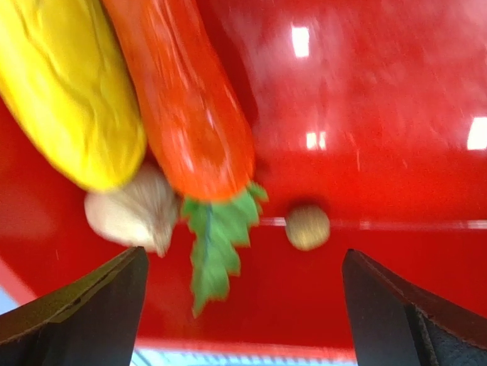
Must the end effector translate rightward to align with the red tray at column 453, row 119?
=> yes
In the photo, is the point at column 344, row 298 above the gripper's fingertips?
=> No.
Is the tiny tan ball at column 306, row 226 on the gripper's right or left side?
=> Right, no doubt.
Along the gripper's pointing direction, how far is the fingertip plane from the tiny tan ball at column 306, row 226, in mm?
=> 51 millimeters forward.
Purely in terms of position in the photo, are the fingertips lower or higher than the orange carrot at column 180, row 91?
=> In the photo, the fingertips appear lower than the orange carrot at column 180, row 91.
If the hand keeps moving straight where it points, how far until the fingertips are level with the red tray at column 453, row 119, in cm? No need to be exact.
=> Close to 6 centimeters.
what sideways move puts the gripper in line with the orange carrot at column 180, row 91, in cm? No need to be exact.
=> About 2 centimeters to the left, I think.
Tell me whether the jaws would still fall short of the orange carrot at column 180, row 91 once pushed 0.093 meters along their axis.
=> no
